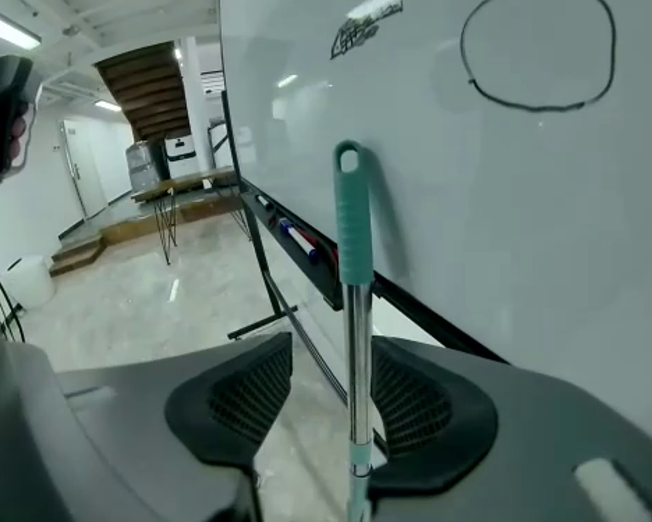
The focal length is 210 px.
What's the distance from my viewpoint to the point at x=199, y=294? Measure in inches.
56.4in.
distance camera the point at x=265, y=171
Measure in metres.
0.370m.
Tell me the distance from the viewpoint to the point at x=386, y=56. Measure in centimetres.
7.9cm.
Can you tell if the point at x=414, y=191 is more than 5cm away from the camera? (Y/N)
Y.
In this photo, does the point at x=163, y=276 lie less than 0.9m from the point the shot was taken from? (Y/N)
N.
